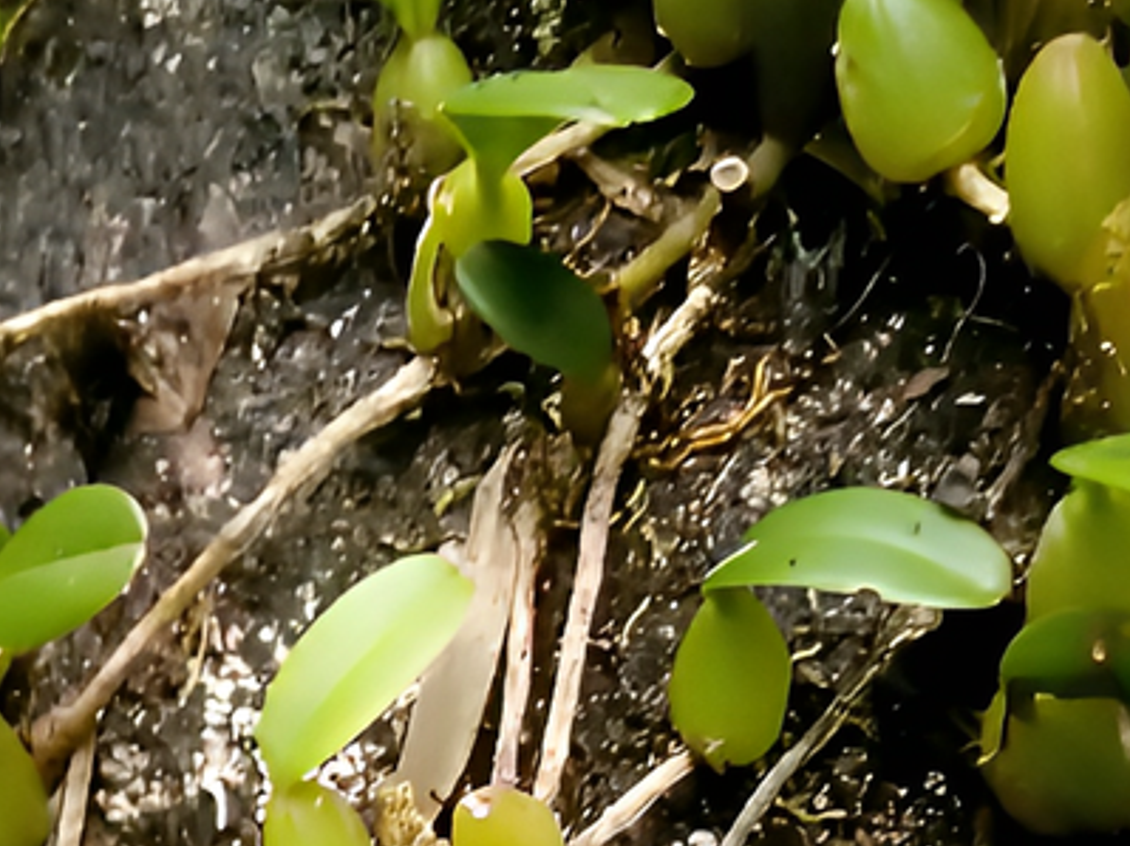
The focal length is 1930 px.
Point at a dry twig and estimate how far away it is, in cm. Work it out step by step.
Location: (225, 550)
Edges: (38, 759), (423, 357)
Span in pixels = √((423 − 38)² + (759 − 357)²) = 557 px
Real span ≈ 4.3 cm
Distance = focal length × real span / span in pixels = 1930 × 4.3 / 557 = 14.9 cm
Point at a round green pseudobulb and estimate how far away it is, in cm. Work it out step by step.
Location: (1071, 159)
Edges: (1066, 287), (1077, 35)
Span in pixels = √((1077 − 1066)² + (287 − 35)²) = 252 px
Real span ≈ 1.7 cm
Distance = focal length × real span / span in pixels = 1930 × 1.7 / 252 = 13.0 cm
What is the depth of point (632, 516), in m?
0.144
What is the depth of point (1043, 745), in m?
0.125
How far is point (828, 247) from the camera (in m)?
0.145
